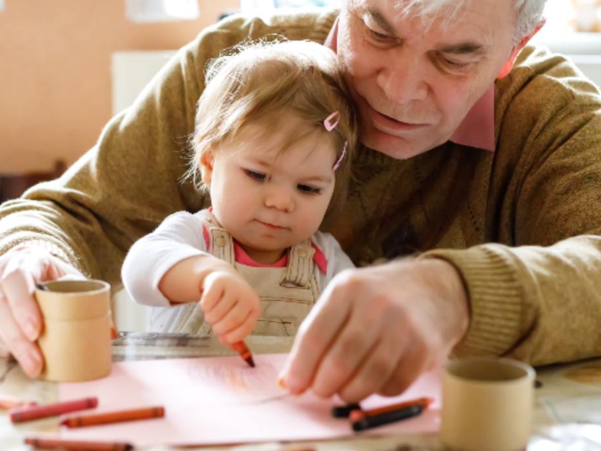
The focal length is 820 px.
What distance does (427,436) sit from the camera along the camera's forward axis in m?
0.73

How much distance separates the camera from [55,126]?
297 cm

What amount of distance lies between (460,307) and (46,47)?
2.46 m

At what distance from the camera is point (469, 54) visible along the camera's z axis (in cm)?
117

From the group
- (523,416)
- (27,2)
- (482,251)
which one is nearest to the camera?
(523,416)

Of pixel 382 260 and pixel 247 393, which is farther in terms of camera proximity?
pixel 382 260

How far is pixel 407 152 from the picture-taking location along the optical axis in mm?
1298

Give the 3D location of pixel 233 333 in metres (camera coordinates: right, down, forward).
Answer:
(-0.07, 0.12, 0.88)

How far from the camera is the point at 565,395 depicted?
0.83 metres

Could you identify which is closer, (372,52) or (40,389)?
(40,389)

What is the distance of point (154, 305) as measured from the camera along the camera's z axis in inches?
42.9

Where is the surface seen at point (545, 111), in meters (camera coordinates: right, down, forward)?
(0.39, -0.18, 1.32)

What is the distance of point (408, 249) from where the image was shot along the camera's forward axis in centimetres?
144

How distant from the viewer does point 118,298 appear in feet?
7.95

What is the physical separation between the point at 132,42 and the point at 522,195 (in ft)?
6.11

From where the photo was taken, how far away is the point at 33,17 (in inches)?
114

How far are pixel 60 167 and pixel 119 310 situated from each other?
795 millimetres

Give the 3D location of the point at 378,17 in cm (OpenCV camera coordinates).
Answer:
(11, -29, 115)

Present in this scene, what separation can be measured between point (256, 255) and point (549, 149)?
49cm

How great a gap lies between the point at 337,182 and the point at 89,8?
1.87 meters

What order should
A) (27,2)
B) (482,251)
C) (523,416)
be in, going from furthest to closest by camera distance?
(27,2) > (482,251) > (523,416)

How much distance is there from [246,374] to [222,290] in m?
0.10

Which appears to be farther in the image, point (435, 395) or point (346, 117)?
point (346, 117)
